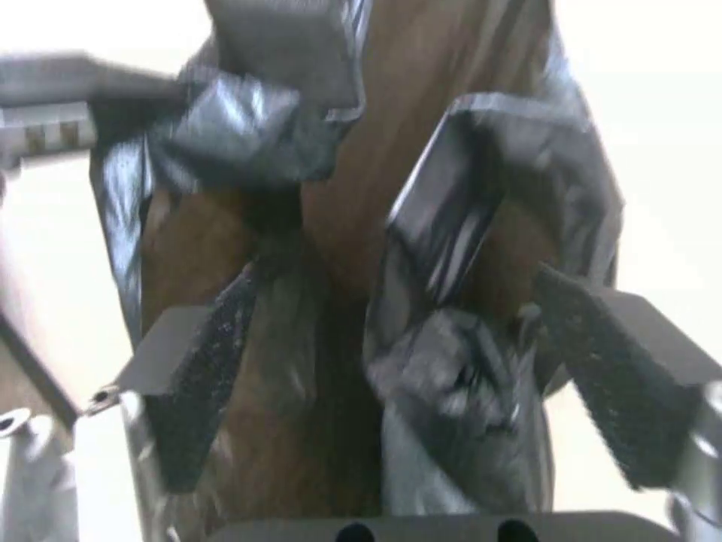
The distance from the camera to point (63, 406) is 68cm.
